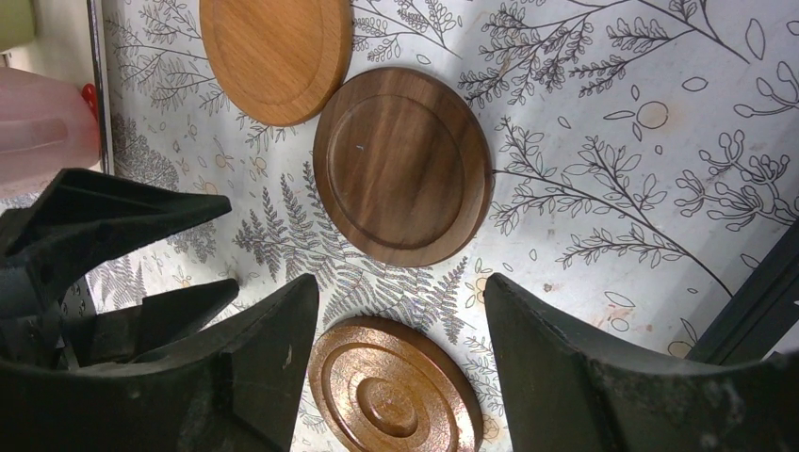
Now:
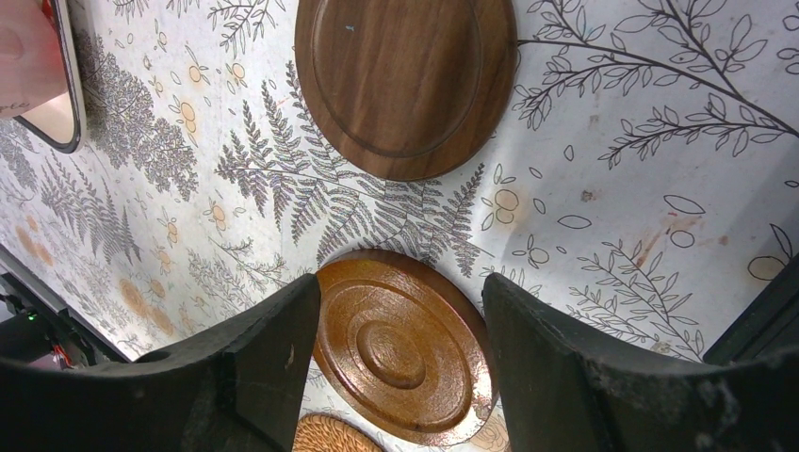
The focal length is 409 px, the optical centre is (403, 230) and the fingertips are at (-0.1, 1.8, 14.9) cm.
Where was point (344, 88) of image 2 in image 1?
[353, 191]
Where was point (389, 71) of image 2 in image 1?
[391, 183]
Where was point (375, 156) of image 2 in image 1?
[378, 246]
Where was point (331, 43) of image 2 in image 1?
[344, 156]
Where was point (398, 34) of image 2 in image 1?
[399, 156]
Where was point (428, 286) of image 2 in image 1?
[420, 351]
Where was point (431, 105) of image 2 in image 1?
[425, 212]
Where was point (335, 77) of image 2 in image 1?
[346, 181]
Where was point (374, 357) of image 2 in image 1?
[372, 408]
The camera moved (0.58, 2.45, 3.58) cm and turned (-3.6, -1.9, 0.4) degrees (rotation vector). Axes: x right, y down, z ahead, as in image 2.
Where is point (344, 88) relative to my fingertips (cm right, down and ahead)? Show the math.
Match in image 1: (353, 191)
Lens distortion: small
With the camera's turn undone = (353, 191) rotated by (3.6, 1.9, -0.4) degrees = (366, 165)
Parallax in y = 165 - 88 = 77 px
Pixels from centre = 165 - 230 = -65 px
Depth = (focal length * move down - pixels from centre * move ahead) / parallax = (409 * 2.45 - (-65) * 3.58) / 77 = (1002.05 - (-232.7)) / 77 = 1234.75 / 77 = 16.0 cm
Right of the camera = (x - centre x) * depth / focal length = (344 - 403) * 16.0 / 409 = -2.3 cm
Down from the camera = (y - centre y) * depth / focal length = (88 - 230) * 16.0 / 409 = -5.6 cm
From the fingertips = (right, down, depth) - fingertips = (-2.3, -5.6, 16.0) - (-0.1, 1.8, 14.9) = (-2.2, -7.4, 1.1) cm
Between the fingers? no
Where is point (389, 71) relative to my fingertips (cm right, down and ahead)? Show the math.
Match in image 1: (391, 183)
Lens distortion: small
With the camera's turn undone = (391, 183) rotated by (3.6, 1.9, -0.4) degrees = (404, 157)
Parallax in y = 157 - 71 = 86 px
Pixels from centre = 157 - 230 = -73 px
Depth = (focal length * move down - pixels from centre * move ahead) / parallax = (409 * 2.45 - (-73) * 3.58) / 86 = (1002.05 - (-261.34)) / 86 = 1263.39 / 86 = 14.7 cm
Right of the camera = (x - centre x) * depth / focal length = (389 - 403) * 14.7 / 409 = -0.5 cm
Down from the camera = (y - centre y) * depth / focal length = (71 - 230) * 14.7 / 409 = -5.7 cm
From the fingertips = (right, down, depth) - fingertips = (-0.5, -5.7, 14.7) - (-0.1, 1.8, 14.9) = (-0.4, -7.5, -0.2) cm
Between the fingers? no
